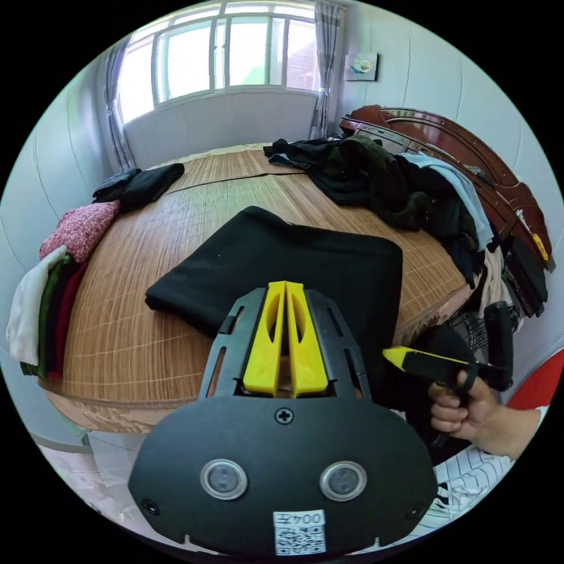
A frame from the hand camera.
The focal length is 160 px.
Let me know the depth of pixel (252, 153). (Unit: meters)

The camera is 1.006 m from pixel (252, 153).

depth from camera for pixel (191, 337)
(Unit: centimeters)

It's roughly 27.0 cm from the lens.

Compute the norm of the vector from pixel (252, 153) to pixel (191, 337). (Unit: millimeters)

Close to 1345 mm.

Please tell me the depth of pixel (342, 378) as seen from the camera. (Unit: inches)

Estimated at 2.5 in.

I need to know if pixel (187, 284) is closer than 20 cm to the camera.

No.

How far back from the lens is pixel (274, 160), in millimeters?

797 mm from the camera.

